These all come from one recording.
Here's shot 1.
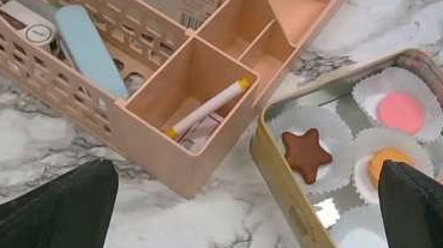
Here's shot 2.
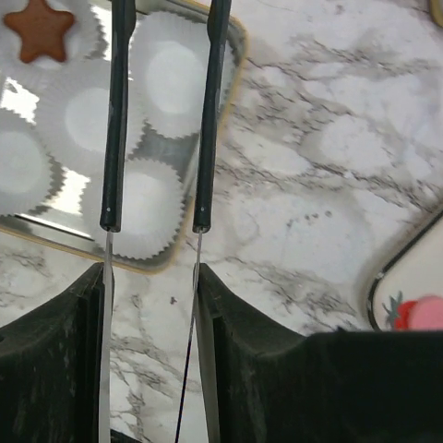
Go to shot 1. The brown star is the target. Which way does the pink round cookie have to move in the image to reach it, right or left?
left
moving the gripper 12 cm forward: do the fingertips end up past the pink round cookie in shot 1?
no
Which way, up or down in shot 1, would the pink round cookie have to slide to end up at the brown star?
down
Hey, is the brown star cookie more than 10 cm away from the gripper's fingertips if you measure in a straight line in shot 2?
yes
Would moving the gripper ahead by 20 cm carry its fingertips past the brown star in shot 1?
yes
